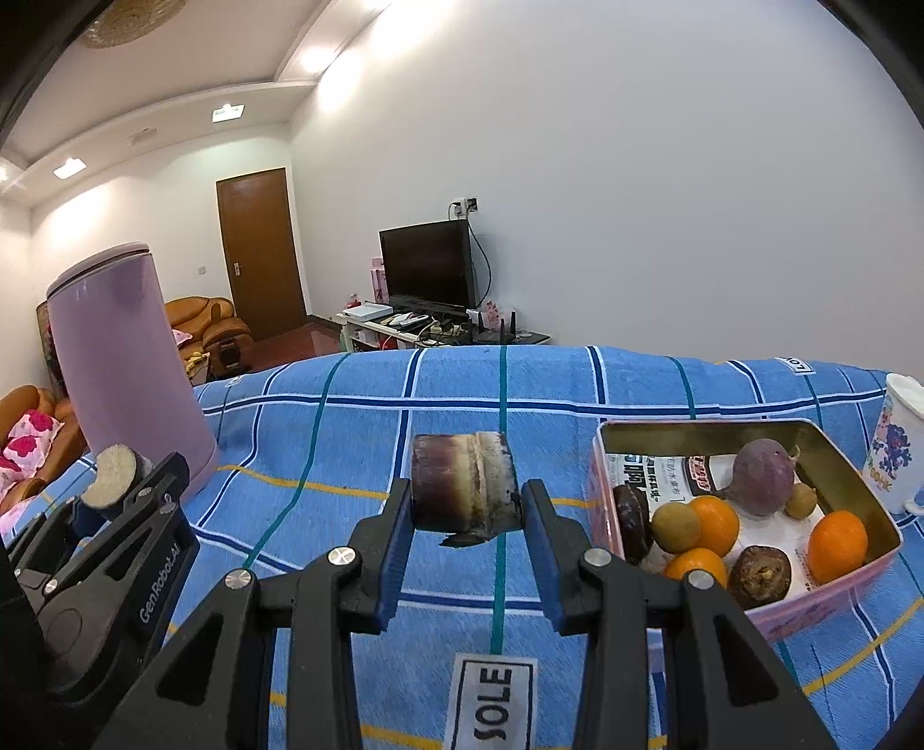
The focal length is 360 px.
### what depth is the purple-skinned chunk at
10.7 cm

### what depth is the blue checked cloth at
27.6 cm

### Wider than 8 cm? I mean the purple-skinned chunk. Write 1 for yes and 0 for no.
0

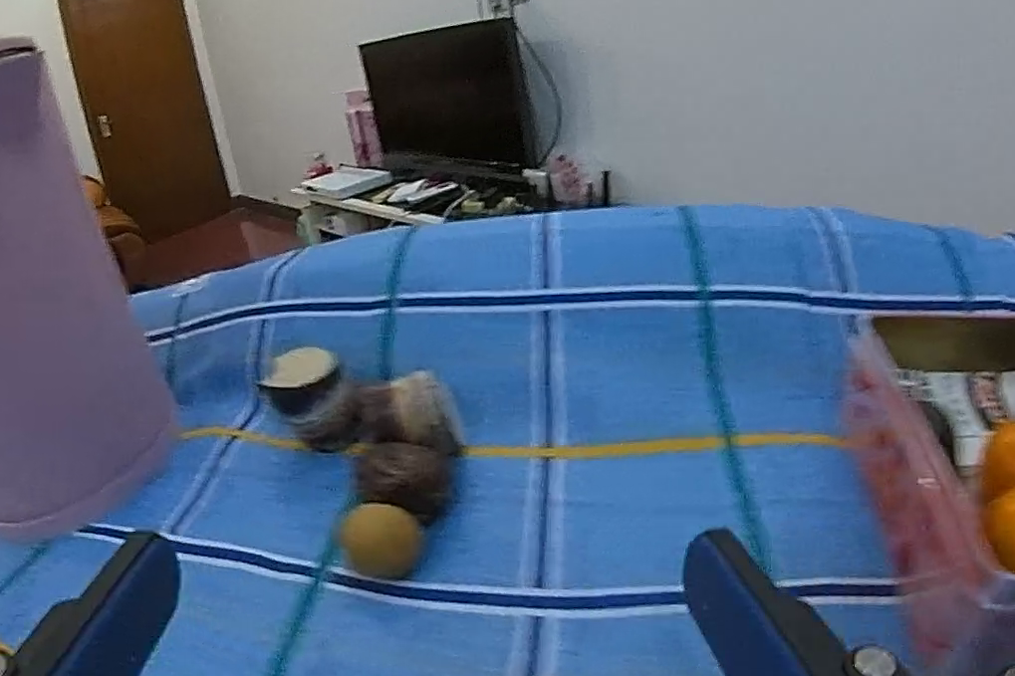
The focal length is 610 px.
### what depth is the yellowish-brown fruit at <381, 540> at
20.4 cm

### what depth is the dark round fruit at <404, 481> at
22.1 cm

